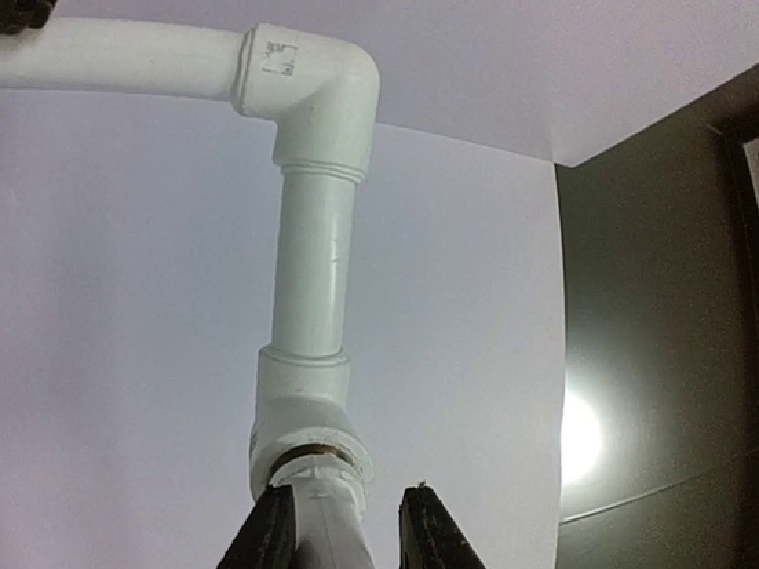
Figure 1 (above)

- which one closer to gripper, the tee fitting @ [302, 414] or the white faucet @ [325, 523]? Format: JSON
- {"result": "white faucet"}
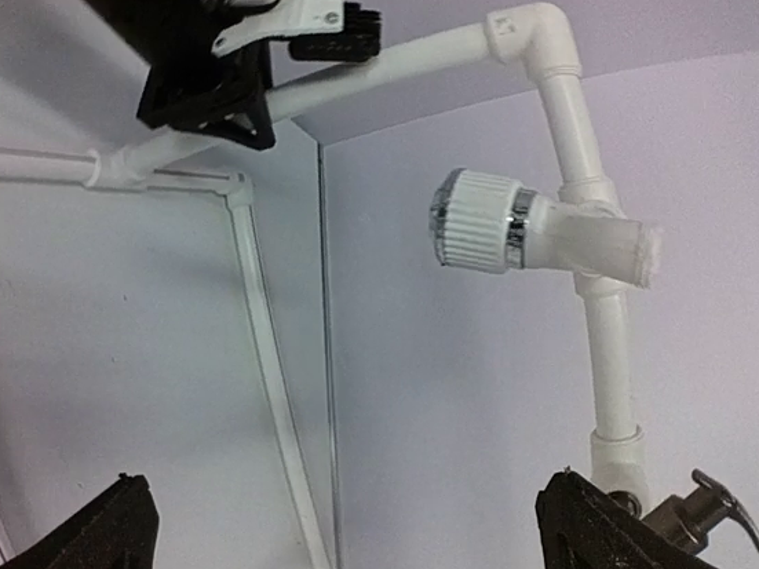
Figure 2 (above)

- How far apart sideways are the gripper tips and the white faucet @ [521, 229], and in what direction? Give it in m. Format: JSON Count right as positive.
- {"right_m": 0.058}
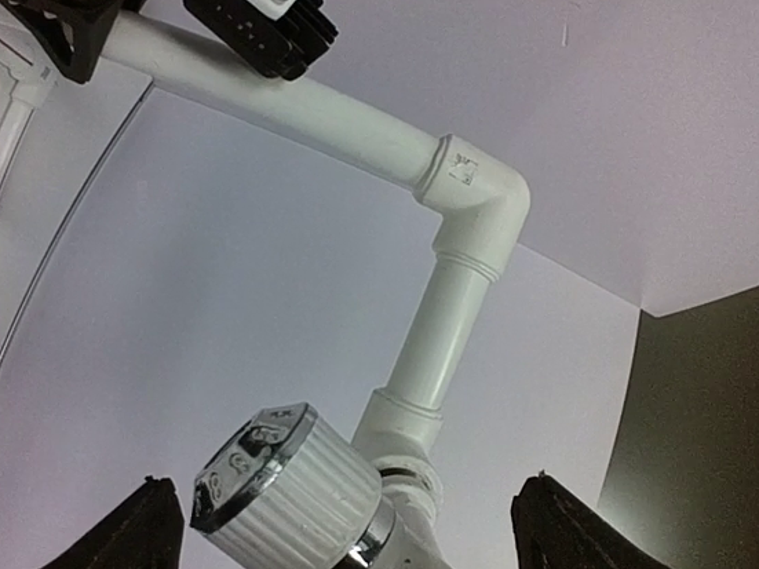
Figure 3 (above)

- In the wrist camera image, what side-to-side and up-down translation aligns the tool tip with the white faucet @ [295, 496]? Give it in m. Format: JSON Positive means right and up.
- {"right_m": -0.012, "up_m": 0.013}
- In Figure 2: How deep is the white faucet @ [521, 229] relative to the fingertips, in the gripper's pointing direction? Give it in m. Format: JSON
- {"result_m": 0.084}
